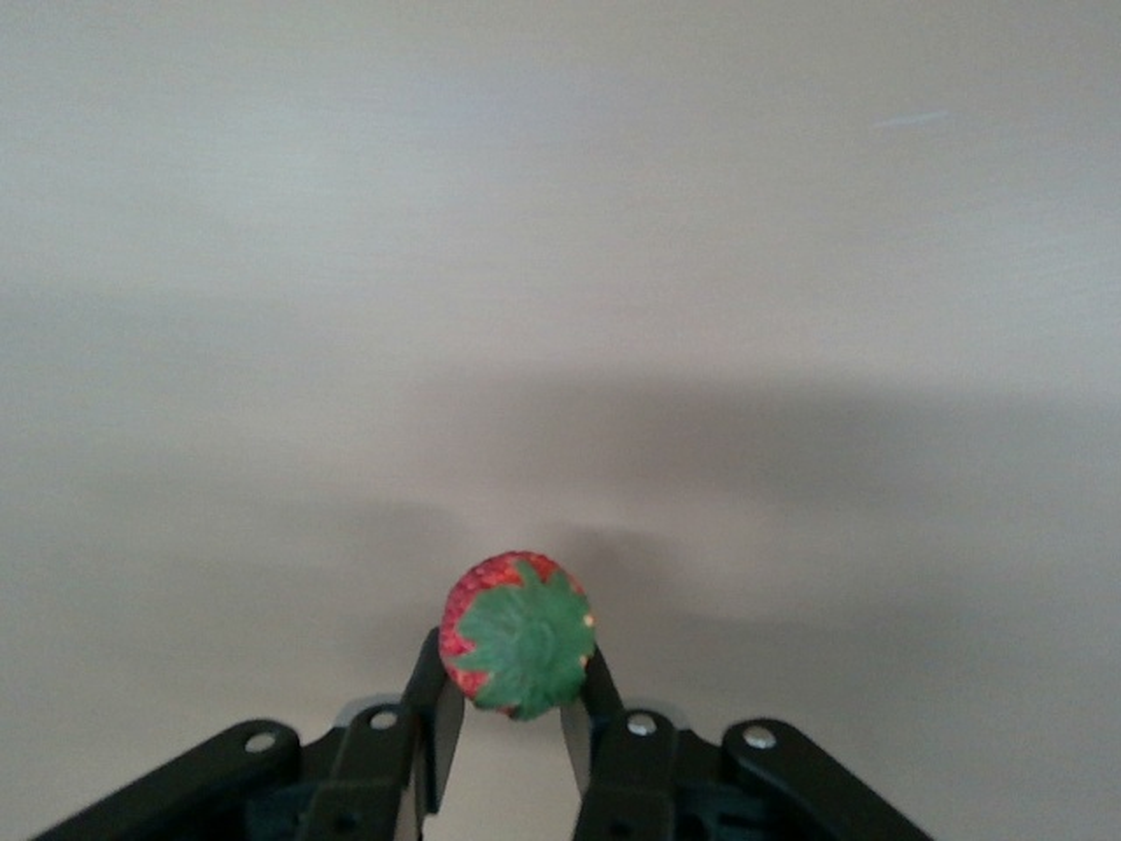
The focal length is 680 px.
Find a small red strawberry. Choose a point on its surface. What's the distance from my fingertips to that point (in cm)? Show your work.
Where the fingertips would meet: at (520, 670), depth ≈ 16.4 cm
Small red strawberry: at (515, 629), depth ≈ 13.2 cm
Ahead = object depth - fingertip depth = 13.2 - 16.4 = -3.2 cm
Right of the fingertips ≈ 0.1 cm
Down from the fingertips ≈ -2.0 cm
Distance = √(ahead² + right² + down²) = √((-3.2)² + 0.1² + (-2.0)²) = 3.8 cm
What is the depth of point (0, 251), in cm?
18.3
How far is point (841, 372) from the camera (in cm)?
17.6
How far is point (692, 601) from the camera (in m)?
0.19
